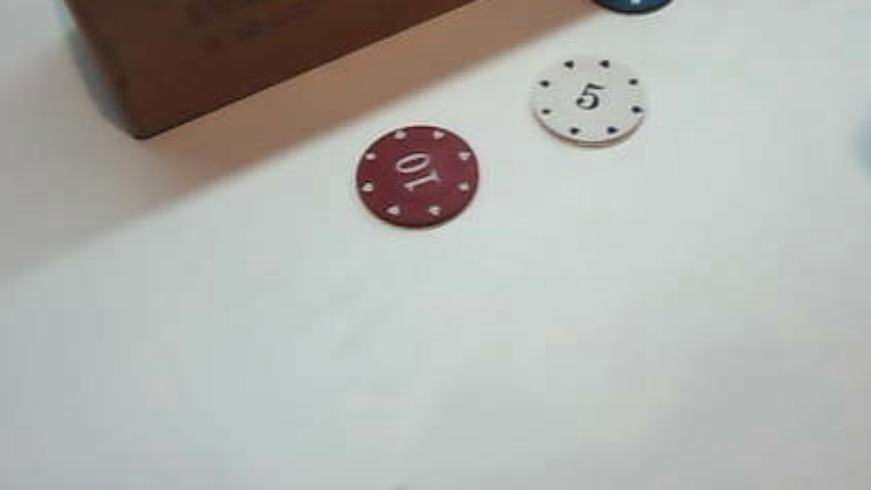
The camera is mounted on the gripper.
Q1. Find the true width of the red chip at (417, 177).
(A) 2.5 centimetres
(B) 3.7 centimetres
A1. B

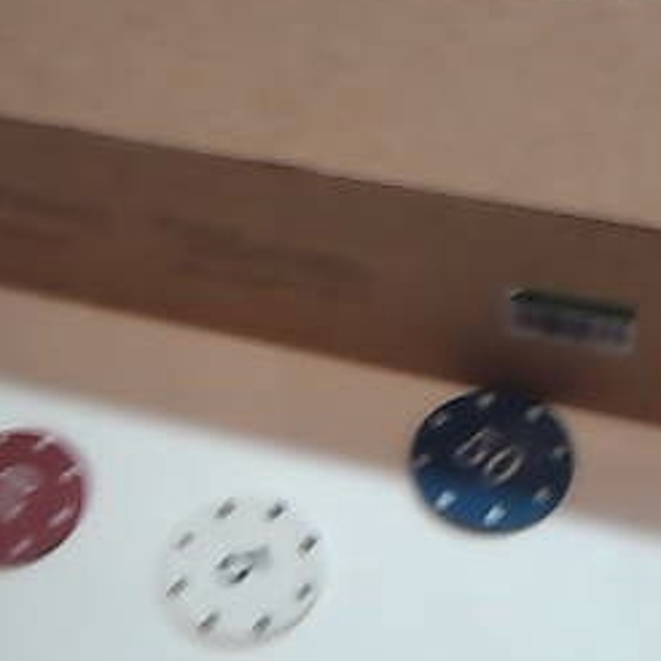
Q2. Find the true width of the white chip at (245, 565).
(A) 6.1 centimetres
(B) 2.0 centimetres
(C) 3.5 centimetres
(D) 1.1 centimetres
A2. C

